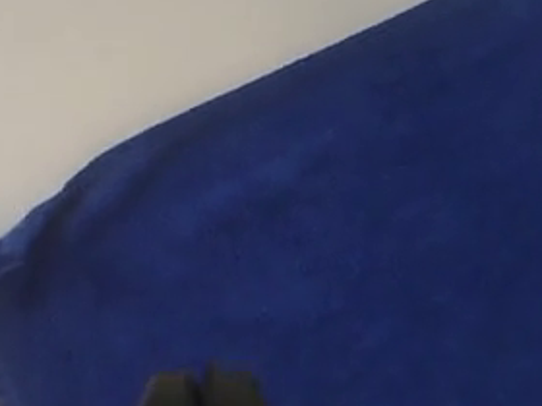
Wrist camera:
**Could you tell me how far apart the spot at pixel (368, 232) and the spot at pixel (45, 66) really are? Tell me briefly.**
It's about 0.122 metres.

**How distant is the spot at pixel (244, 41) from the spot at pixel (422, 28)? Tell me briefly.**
Around 0.062 metres.

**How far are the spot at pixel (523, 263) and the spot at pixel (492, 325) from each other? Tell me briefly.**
Somewhere around 0.023 metres.

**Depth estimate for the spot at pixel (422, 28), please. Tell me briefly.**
The depth is 0.335 metres.

